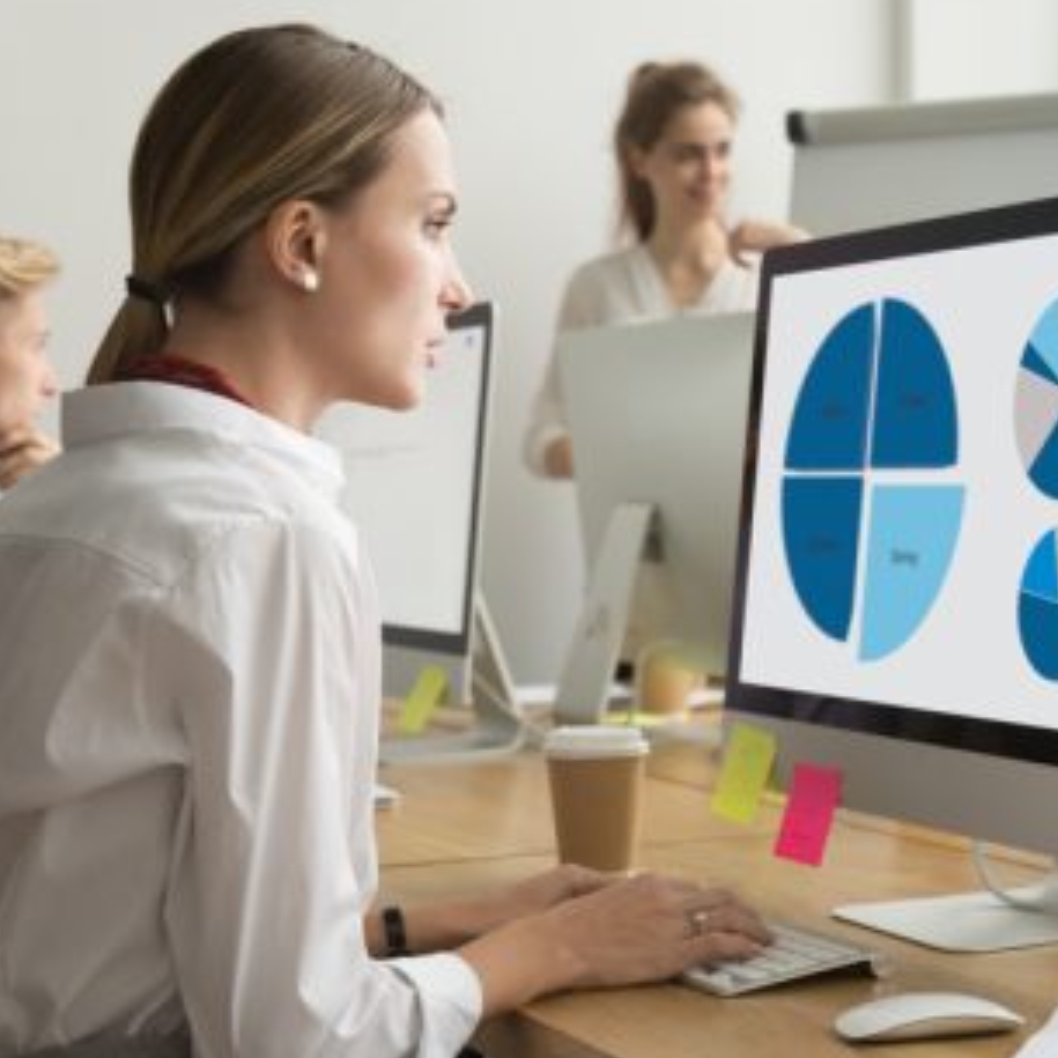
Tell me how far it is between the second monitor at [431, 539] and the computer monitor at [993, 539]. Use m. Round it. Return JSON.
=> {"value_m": 1.1}
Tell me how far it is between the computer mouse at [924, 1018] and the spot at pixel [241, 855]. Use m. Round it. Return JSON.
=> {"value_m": 0.4}
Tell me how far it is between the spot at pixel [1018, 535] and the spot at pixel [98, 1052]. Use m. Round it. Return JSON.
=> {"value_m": 0.7}
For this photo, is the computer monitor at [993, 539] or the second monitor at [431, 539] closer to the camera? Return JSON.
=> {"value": "computer monitor"}
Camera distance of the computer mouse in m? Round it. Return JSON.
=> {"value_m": 2.0}
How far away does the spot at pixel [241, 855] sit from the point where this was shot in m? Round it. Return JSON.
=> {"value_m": 2.0}
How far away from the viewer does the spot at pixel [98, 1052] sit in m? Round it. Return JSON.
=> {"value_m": 2.0}
